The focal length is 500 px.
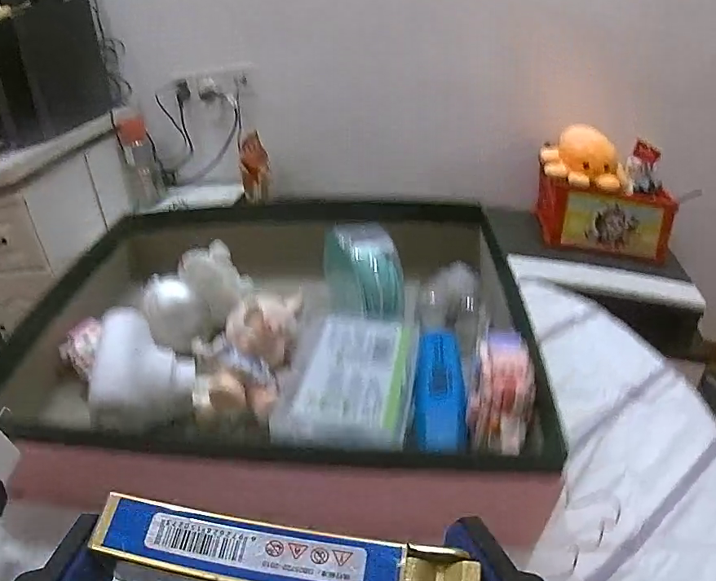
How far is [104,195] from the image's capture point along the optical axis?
121.1 centimetres

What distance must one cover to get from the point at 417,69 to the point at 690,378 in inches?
39.48

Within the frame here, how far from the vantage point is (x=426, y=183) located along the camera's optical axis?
1.350m

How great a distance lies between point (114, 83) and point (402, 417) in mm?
1453

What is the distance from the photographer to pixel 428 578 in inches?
3.20

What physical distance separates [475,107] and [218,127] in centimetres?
69.5

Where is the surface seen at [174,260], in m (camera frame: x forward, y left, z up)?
(0.393, 0.148, 0.028)

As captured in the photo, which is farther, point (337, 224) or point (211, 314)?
point (337, 224)

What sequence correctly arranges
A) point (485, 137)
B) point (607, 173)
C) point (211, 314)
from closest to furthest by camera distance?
point (211, 314) < point (607, 173) < point (485, 137)

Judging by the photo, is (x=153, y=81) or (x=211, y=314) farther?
(x=153, y=81)

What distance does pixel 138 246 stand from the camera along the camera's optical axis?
38.7cm

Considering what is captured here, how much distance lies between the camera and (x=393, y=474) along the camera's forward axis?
0.172 m

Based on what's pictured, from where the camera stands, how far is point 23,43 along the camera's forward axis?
913 mm

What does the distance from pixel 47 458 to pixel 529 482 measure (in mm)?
206

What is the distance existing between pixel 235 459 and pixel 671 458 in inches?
8.87

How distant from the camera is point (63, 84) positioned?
1.065 meters

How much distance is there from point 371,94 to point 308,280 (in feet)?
3.328

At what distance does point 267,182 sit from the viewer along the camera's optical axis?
1261 millimetres

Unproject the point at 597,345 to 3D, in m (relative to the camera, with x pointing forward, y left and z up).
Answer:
(0.305, -0.159, -0.029)

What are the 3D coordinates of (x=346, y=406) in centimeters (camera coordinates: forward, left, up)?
(21.7, 0.5, -5.1)

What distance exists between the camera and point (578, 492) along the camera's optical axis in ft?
0.693

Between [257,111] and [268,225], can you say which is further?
[257,111]

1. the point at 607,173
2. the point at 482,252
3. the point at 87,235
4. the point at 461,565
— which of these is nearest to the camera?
the point at 461,565
